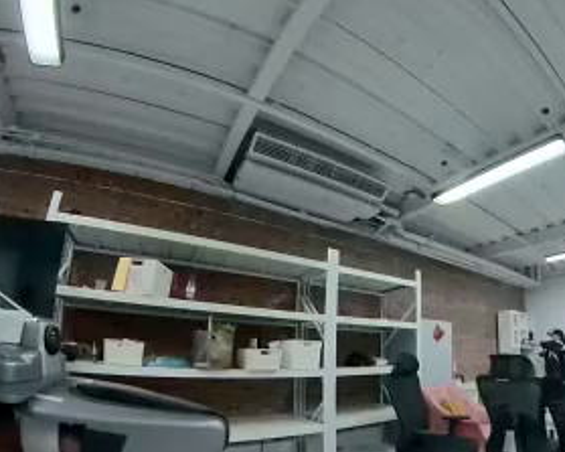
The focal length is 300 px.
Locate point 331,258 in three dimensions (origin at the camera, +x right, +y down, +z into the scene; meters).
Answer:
(0.382, 0.255, 2.472)

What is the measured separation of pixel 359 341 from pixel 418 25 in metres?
2.77

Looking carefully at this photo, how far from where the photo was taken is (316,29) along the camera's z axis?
70.70 inches

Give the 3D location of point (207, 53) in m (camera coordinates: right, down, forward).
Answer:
(-0.539, -1.124, 2.076)

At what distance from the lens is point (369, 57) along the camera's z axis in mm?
1886

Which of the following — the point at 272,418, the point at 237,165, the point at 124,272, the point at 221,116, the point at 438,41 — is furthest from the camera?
the point at 237,165

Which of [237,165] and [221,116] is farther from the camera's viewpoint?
[237,165]

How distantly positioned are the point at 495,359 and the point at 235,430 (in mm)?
1866

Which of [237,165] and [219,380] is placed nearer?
[219,380]

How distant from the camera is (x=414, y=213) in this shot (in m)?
3.10

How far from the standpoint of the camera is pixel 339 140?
2.45 metres

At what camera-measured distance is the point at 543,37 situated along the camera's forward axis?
129.2 cm

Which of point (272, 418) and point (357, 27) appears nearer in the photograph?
point (357, 27)

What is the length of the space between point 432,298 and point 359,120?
252.6 cm

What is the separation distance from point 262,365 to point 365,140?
198.0 centimetres

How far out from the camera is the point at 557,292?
3.65 meters

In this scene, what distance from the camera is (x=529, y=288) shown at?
4231 mm

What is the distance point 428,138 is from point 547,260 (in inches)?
111.24

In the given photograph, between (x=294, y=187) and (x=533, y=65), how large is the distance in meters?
2.07

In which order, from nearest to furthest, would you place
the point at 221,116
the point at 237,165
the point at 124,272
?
the point at 124,272, the point at 221,116, the point at 237,165

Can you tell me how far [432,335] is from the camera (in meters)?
2.64

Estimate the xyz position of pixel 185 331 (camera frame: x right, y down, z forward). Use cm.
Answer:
(-83.3, 81.8, 252.3)

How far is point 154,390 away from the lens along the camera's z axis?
229.3 cm
